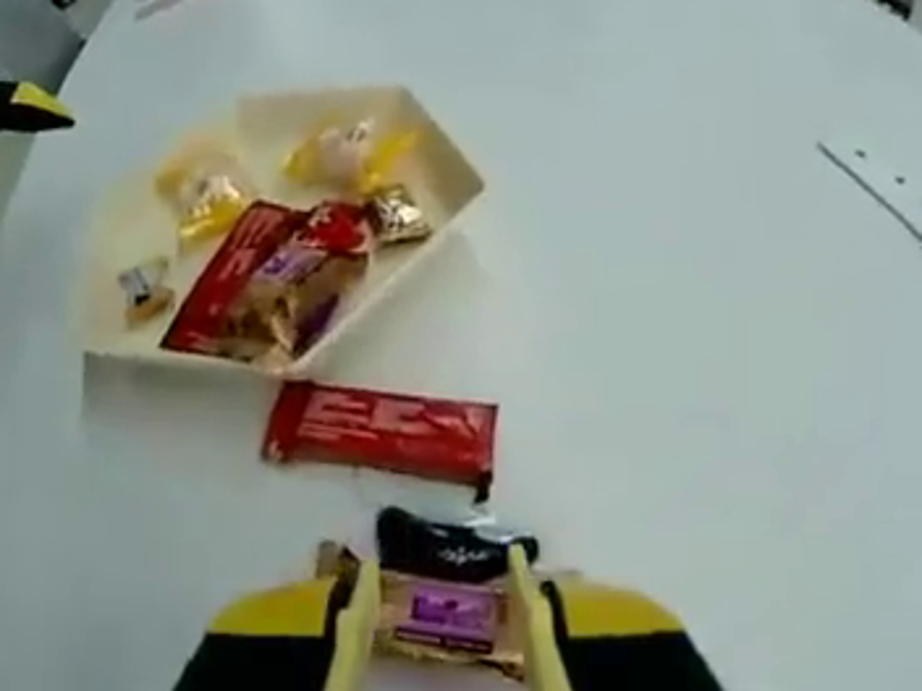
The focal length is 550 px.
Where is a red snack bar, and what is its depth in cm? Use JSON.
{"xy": [417, 435], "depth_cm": 18.5}
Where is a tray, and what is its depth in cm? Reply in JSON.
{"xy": [132, 226], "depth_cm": 27.3}
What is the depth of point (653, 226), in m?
0.258
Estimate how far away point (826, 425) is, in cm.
18.5
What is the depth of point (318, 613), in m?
0.087
